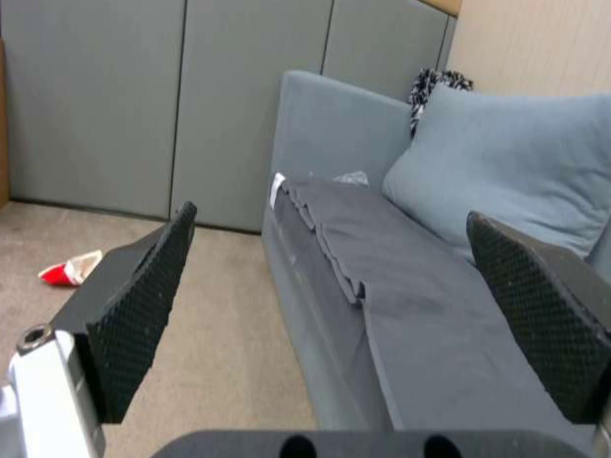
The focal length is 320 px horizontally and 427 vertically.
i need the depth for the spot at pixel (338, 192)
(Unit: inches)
40.3
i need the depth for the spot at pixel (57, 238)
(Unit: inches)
41.0
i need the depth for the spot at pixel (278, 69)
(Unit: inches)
51.4
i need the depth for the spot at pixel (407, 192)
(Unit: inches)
40.3
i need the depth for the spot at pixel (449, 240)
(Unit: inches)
32.9
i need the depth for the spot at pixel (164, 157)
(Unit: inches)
49.9
